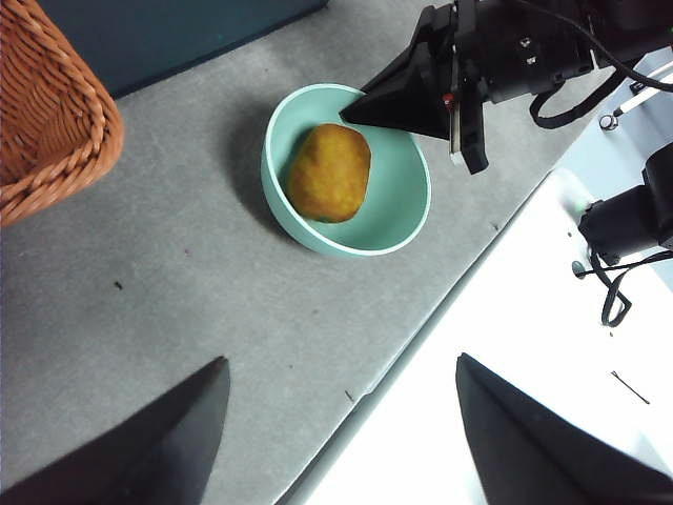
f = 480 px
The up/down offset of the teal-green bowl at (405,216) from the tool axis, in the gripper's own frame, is 2.2 cm down.
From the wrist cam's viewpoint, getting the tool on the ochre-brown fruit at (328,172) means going up.
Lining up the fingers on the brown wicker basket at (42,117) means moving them 15.9 cm left and 5.0 cm up.
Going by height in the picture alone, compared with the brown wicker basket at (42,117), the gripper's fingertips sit lower.
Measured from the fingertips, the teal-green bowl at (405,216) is 22.2 cm away.
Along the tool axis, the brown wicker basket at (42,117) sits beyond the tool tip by 15.5 cm.
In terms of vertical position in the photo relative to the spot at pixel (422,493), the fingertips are further up.
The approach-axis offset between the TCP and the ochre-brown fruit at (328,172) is 20.7 cm.
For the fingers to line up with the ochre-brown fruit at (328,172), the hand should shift 1.1 cm left.
